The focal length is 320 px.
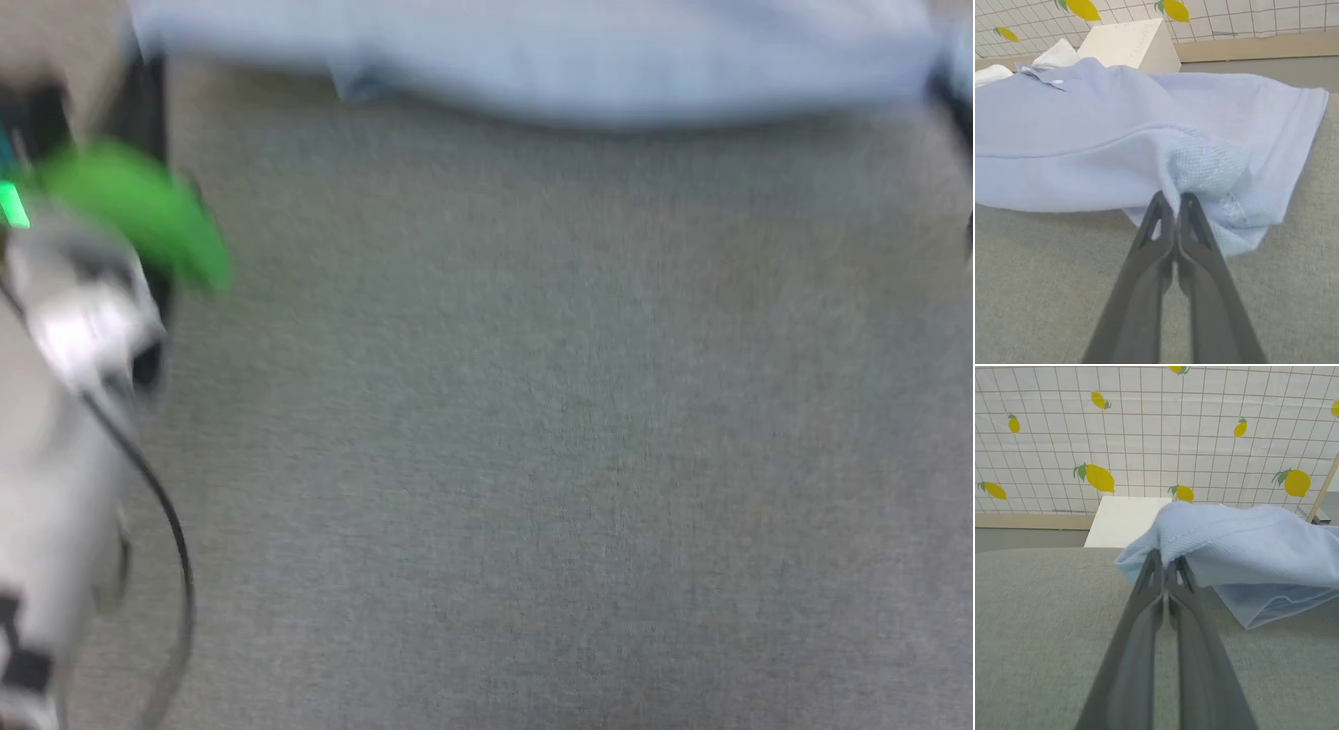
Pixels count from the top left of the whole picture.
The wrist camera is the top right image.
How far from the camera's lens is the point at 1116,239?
224 millimetres

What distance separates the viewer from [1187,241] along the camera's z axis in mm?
83

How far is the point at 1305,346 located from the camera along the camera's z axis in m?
0.155

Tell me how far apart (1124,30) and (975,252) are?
693 millimetres

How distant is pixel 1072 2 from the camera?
2.661 ft

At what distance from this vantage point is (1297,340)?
0.517ft

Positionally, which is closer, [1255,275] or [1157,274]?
[1157,274]

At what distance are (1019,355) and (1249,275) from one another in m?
0.152

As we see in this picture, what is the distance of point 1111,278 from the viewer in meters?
0.210

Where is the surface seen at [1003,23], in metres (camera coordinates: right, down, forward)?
(-0.477, -0.492, 0.978)

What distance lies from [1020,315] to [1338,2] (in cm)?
72.4

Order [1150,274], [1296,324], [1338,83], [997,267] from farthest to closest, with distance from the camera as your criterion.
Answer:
[1338,83] > [997,267] > [1296,324] > [1150,274]

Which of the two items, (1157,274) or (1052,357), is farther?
(1052,357)

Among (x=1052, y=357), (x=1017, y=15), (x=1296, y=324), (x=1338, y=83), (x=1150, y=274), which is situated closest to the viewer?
(x=1150, y=274)

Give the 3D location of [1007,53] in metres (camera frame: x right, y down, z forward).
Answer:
(-0.524, -0.450, 1.116)

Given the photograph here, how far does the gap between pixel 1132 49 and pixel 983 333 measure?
2.178ft

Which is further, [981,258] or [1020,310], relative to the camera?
[981,258]

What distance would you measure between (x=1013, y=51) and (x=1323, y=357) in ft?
4.010

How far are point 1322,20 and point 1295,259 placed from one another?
2.117ft

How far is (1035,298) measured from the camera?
22.3 cm

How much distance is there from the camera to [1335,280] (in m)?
0.166

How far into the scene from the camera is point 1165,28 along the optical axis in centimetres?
77.8

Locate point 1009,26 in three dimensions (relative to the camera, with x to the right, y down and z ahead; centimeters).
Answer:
(-45.7, -48.4, 97.9)
